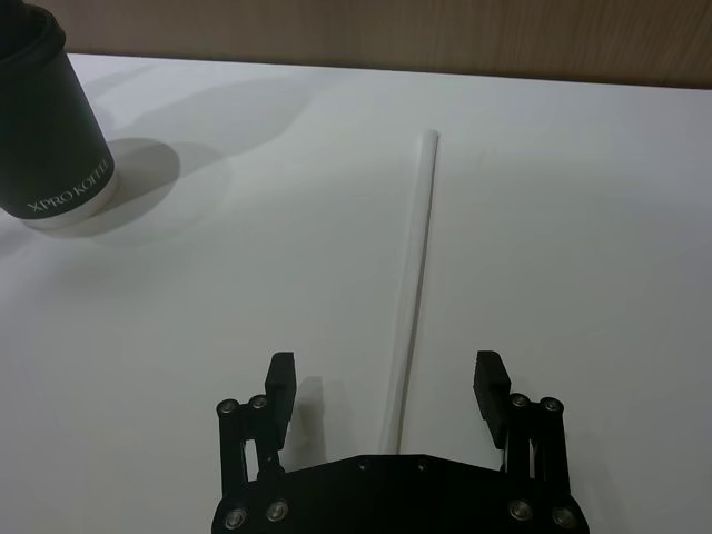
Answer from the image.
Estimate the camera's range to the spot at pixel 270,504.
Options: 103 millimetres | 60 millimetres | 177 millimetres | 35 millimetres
103 millimetres
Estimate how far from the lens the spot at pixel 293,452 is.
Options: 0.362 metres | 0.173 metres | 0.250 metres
0.173 metres
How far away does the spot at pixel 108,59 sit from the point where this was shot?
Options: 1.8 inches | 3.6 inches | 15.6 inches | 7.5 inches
15.6 inches
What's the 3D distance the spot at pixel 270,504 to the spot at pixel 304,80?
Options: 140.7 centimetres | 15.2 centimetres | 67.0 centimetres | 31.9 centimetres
31.9 centimetres
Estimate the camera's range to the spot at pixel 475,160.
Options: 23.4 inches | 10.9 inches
10.9 inches
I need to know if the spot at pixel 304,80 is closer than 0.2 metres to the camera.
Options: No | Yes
No
